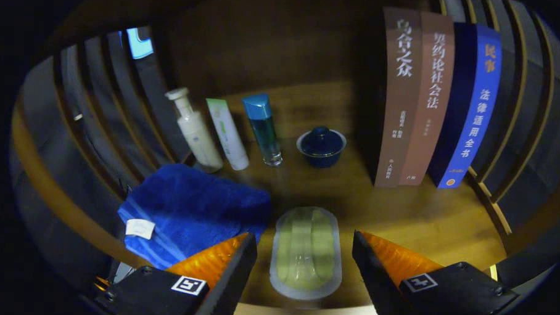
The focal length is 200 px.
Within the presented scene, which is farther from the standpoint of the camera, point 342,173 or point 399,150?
point 342,173

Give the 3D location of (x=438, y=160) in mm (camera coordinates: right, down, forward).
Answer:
(219, 5, 219)

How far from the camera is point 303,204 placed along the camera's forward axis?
0.883 ft

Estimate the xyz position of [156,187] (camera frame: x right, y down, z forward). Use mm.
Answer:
(-176, 47, 244)

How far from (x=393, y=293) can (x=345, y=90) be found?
1.152ft

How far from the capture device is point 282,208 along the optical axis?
0.890 ft

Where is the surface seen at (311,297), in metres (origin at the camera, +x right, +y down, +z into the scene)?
(0.025, 0.159, 0.151)

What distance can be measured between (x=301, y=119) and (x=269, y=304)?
0.355 m

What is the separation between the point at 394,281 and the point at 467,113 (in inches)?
8.19

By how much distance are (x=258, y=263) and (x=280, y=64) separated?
347 mm

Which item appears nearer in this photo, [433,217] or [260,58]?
[433,217]

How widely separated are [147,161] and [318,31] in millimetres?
377

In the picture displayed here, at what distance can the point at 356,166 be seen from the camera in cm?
30.8

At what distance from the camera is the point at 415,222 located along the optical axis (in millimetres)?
199

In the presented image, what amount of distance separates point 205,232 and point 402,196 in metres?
0.255

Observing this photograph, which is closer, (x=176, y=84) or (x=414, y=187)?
(x=414, y=187)

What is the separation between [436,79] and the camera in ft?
0.461

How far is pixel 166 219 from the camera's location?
205 millimetres

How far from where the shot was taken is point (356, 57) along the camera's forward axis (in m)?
0.284

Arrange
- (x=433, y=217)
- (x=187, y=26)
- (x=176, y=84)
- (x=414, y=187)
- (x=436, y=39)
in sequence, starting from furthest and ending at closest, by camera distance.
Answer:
(x=176, y=84) → (x=187, y=26) → (x=414, y=187) → (x=433, y=217) → (x=436, y=39)

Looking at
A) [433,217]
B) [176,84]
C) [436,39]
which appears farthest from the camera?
[176,84]

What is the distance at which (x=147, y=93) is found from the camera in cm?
29.7

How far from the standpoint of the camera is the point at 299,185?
0.985 ft
